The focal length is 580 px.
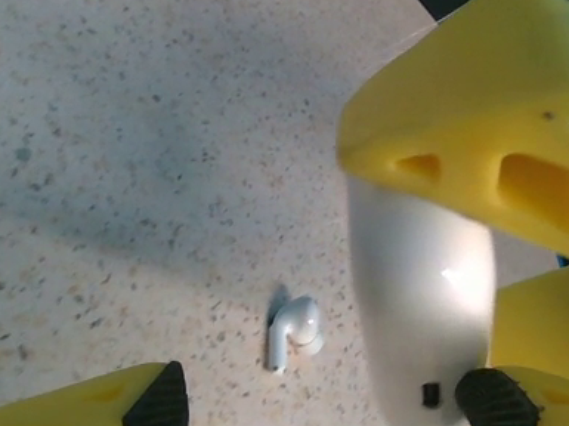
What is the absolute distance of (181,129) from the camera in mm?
220

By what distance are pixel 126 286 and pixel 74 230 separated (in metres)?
0.023

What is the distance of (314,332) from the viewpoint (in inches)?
8.74

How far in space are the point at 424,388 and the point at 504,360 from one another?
0.085 feet

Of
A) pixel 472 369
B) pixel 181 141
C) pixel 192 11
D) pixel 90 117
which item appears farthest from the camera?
pixel 192 11

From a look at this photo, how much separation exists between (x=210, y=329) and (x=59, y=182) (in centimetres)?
6.8

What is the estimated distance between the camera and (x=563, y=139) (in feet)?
0.199

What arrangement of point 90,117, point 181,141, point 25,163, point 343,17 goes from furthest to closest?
point 343,17 → point 181,141 → point 90,117 → point 25,163

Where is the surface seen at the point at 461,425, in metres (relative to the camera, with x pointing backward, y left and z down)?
(-0.102, -0.032, 0.038)

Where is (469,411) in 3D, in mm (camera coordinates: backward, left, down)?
(-92, -30, 32)

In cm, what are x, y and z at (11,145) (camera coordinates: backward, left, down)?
(-16.2, 7.5, -1.9)

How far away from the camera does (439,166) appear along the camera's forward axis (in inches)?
2.92

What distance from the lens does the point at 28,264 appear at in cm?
15.5

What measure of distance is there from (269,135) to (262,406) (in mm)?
121

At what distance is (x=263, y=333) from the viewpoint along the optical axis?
0.714ft

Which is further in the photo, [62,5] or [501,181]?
[62,5]

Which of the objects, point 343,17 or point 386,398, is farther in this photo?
point 343,17

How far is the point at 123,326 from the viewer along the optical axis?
17.2 centimetres

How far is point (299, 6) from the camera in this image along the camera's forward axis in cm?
34.3

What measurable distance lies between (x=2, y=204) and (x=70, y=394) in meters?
0.091

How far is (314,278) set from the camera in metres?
0.256

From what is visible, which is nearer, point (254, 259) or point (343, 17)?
point (254, 259)

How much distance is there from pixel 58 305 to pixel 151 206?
4.9 centimetres
